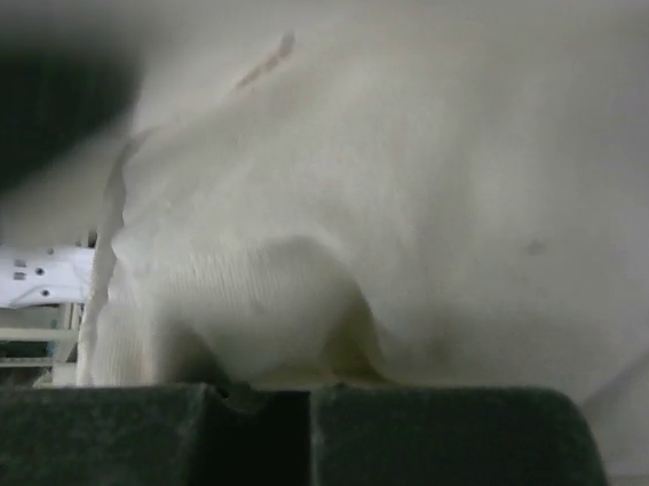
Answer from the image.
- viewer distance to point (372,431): 0.03 m
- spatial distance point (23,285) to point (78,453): 0.41 m
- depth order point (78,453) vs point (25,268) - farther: Point (25,268)
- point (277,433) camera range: 0.04 m
